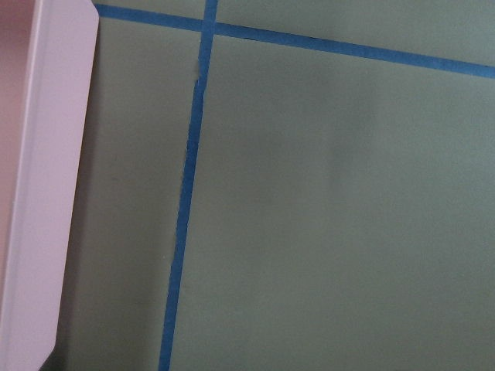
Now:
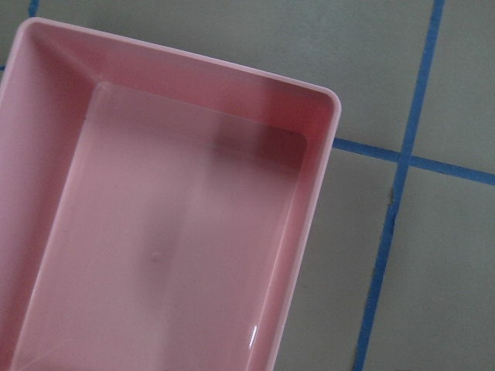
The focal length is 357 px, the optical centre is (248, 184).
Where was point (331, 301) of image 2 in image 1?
[143, 191]
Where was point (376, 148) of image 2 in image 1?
[175, 17]
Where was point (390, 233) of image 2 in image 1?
[200, 112]
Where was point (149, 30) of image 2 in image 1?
out of view
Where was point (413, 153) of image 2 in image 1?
[216, 19]
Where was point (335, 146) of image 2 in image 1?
[129, 18]
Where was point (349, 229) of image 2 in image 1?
[154, 113]
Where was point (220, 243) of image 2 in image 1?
[10, 142]
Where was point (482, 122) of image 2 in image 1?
out of view
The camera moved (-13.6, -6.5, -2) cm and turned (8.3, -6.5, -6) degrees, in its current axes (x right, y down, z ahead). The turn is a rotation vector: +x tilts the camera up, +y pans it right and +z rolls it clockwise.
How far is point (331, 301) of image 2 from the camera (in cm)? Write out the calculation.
Same point in image 1: (143, 191)
Lens distortion: small
Without the rotation = (143, 191) rotated by (-8.3, 6.5, 6) degrees = (182, 233)
Parallax in x = 182 - 331 = -149 px
Pixels from centre = 182 - 248 = -66 px
Depth = (focal length * move right - pixels from centre * move ahead) / parallax = (357 * (-13.6) - (-66) * (-2)) / (-149) = (-4855.2 - 132) / (-149) = -4987.2 / (-149) = 33.5 cm
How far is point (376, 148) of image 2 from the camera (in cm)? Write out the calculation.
Same point in image 1: (175, 17)
Lens distortion: small
Without the rotation = (175, 17) rotated by (-8.3, 6.5, 6) degrees = (233, 74)
Parallax in x = 233 - 376 = -143 px
Pixels from centre = 233 - 248 = -15 px
Depth = (focal length * move right - pixels from centre * move ahead) / parallax = (357 * (-13.6) - (-15) * (-2)) / (-143) = (-4855.2 - 30) / (-143) = -4885.2 / (-143) = 34.2 cm
